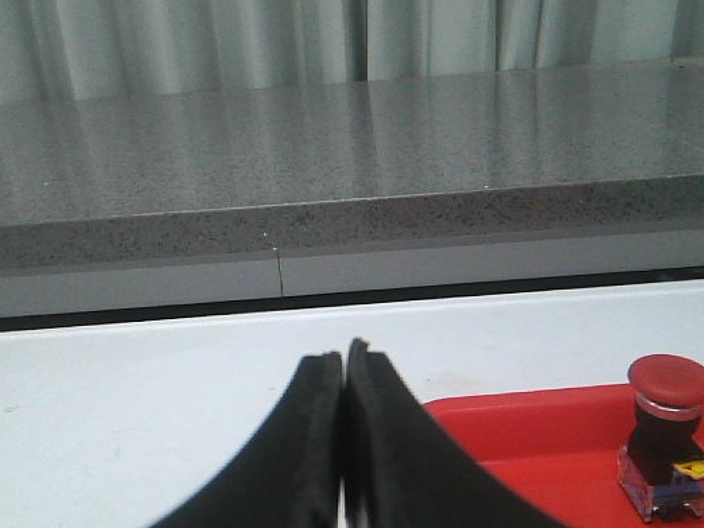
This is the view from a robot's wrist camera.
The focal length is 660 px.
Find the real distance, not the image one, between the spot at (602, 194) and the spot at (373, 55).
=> 0.628 meters or so.
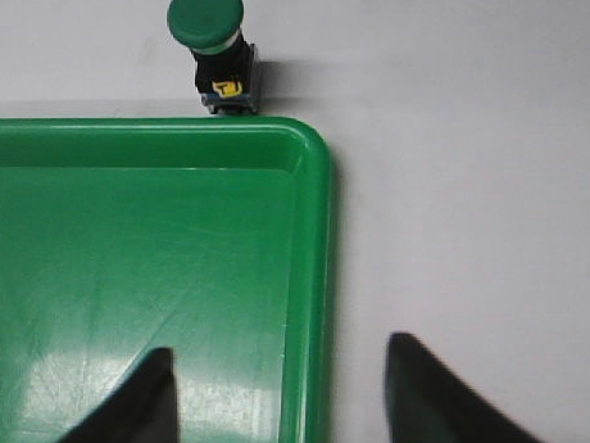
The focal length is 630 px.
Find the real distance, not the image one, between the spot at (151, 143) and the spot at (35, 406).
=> 0.152 meters or so.
